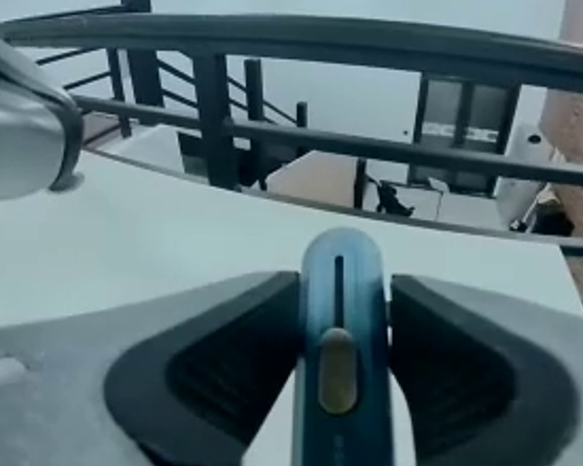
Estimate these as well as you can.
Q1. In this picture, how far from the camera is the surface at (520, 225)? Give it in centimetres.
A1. ~529.5 cm

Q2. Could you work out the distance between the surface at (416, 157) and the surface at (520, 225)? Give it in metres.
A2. ~6.245 m

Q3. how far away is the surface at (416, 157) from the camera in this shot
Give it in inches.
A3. ~20.6 in

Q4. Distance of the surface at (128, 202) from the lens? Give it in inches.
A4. ~19.6 in

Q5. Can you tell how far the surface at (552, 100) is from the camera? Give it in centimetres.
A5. ~419.0 cm

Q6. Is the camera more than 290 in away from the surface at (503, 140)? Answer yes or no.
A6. no

